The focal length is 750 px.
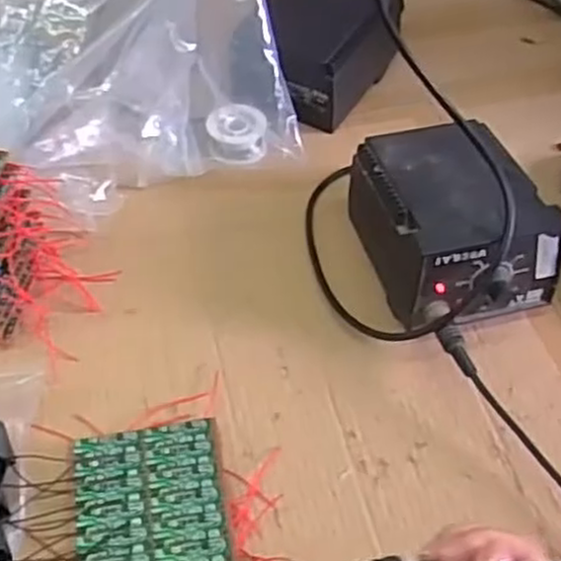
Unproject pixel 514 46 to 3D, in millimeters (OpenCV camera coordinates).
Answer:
(250, -250, 790)

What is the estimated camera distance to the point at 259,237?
2.026ft

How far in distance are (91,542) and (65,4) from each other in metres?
0.41

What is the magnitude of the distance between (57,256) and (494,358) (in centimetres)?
34.0

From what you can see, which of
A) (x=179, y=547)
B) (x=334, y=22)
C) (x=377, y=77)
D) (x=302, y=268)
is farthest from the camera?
(x=377, y=77)

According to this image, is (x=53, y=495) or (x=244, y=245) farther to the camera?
(x=244, y=245)

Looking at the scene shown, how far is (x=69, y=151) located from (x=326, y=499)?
35.1 centimetres

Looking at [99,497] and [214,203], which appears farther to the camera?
[214,203]

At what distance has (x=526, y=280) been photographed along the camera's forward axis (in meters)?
0.53

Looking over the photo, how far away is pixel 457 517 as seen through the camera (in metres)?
0.47

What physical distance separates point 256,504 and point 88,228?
0.918 ft

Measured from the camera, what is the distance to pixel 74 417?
511mm

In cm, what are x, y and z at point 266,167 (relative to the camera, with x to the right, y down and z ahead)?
(-1.3, -10.2, 67.0)

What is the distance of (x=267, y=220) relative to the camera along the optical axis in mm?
628

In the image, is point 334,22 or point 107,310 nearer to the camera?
point 107,310

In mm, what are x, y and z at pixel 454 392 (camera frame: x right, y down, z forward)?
(122, 78, 527)

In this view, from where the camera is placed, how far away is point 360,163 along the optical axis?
22.79 inches

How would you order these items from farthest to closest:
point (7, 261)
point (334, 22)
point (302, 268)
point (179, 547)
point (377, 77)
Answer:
1. point (377, 77)
2. point (334, 22)
3. point (302, 268)
4. point (7, 261)
5. point (179, 547)

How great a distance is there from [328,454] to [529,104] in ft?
1.42

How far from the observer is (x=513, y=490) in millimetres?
481

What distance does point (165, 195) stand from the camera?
2.132 feet

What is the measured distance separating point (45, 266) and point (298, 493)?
0.26m

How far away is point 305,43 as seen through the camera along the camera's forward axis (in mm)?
684
